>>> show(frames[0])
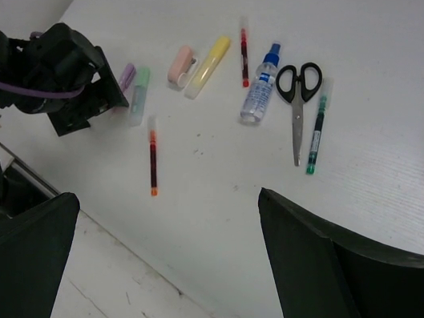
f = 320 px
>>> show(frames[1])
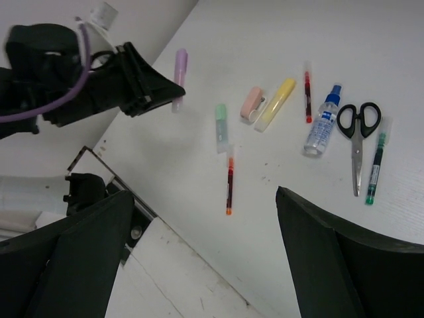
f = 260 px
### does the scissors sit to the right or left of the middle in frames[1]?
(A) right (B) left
(A)

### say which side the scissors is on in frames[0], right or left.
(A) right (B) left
(A)

